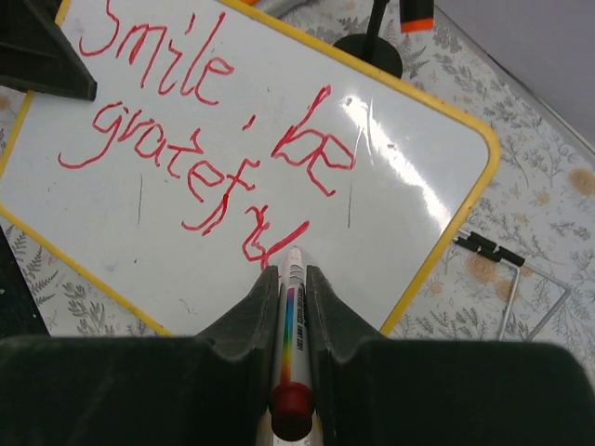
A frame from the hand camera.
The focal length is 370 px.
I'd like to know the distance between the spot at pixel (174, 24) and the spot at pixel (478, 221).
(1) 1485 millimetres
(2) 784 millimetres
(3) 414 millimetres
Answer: (3)
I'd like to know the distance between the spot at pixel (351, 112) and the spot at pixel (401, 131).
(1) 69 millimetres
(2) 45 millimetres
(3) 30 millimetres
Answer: (3)
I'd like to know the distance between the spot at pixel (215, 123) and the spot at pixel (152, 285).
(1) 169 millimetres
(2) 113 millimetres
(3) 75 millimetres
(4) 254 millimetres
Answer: (2)
